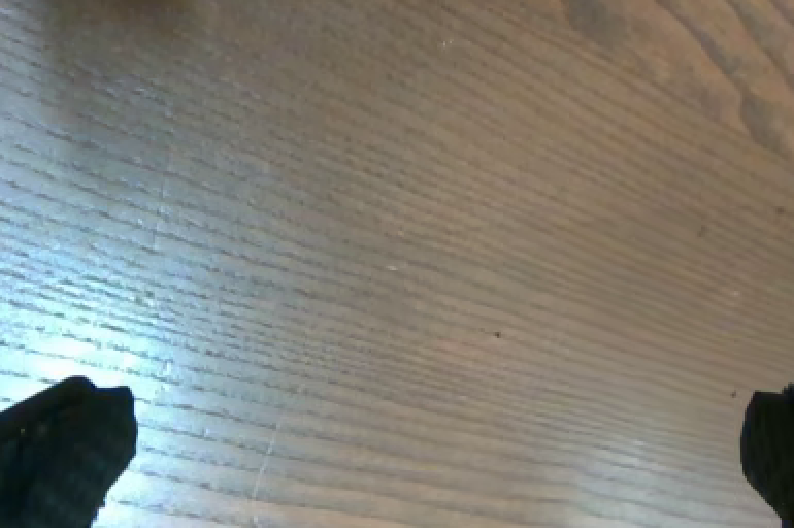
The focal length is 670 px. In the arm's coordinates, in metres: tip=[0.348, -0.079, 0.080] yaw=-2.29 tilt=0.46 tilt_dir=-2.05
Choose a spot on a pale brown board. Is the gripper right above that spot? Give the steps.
Pale brown board: pixel (421, 133)
Spot straight below the gripper: (286, 203)
Gap right in the image ~ 0.037 m
Gap up in the image ~ 0.015 m
Image right, in the arm's axes = (cos(yaw), sin(yaw)) = (cos(-2.29), sin(-2.29)) = (-0.659, -0.752)
Image up, in the arm's axes = (-sin(yaw), cos(yaw)) = (0.752, -0.659)
Move = gap right * image right + gap up * image up = 0.037 * (-0.659, -0.752) + 0.015 * (0.752, -0.659) = (-0.013, -0.038) m
Goal = tip + move = (0.348, -0.079) + (-0.013, -0.038) = (0.335, -0.117) m
Length of the move = sqrt((-0.013)**2 + (-0.038)**2) = 0.040 m
Lined up (within 0.02 m)? 0.040 >= 0.02, so no
